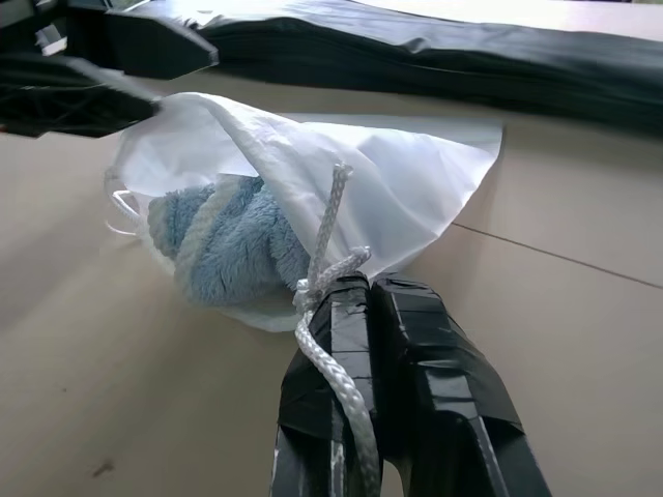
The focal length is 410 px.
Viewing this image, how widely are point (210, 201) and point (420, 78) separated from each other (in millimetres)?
243

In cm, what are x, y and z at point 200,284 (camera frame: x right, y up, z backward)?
(-4.8, -1.3, -16.6)

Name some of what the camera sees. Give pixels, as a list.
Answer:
- thin white cord (329,222)

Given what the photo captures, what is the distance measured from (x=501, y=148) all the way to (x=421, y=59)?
0.343ft

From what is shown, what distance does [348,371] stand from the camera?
6.0cm

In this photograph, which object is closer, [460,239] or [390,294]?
[390,294]

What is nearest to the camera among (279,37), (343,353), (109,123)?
(343,353)

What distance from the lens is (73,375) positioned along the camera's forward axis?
214mm

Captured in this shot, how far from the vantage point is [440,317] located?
69mm

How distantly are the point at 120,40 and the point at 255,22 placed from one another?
0.773 feet

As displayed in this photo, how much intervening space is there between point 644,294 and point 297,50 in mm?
334

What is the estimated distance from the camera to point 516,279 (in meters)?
0.211

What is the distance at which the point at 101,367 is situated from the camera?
8.44 inches

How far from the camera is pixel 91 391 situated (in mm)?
205

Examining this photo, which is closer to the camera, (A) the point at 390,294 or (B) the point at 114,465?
(A) the point at 390,294

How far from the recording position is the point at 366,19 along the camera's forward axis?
383 millimetres

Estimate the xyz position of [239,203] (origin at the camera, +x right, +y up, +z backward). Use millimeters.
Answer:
(-32, 19, -167)

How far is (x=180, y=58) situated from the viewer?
0.641ft
